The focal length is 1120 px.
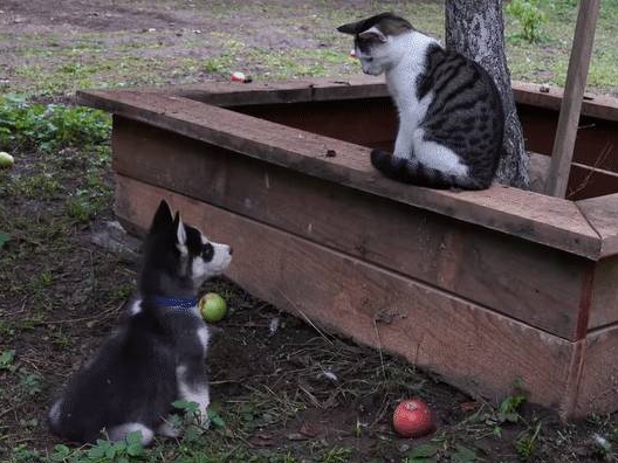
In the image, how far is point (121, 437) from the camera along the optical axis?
3.30 meters

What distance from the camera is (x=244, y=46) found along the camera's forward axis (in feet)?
33.9

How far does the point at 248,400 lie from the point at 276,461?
43 cm

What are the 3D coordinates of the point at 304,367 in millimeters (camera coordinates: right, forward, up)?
(-14, 3818, -458)

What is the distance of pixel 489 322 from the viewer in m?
3.43

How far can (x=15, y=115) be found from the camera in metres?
6.86

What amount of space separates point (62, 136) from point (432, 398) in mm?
3737

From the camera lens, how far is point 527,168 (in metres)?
4.58

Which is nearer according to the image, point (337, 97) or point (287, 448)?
point (287, 448)

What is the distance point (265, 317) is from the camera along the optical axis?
4186 mm

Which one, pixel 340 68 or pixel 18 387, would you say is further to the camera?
pixel 340 68

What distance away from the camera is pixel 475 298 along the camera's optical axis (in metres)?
3.46

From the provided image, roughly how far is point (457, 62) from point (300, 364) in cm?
115

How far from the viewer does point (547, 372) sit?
3.31m

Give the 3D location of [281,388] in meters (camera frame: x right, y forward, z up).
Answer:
(-0.09, 3.71, -0.51)

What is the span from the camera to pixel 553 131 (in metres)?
5.41

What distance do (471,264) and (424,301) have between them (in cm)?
25

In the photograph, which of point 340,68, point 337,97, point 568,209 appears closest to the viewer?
point 568,209

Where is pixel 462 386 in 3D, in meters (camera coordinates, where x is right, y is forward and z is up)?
(0.48, 3.57, -0.49)

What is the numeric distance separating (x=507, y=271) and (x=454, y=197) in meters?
0.27

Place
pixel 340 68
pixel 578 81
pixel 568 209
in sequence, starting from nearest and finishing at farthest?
pixel 568 209
pixel 578 81
pixel 340 68

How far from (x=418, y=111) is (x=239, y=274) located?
3.41 feet
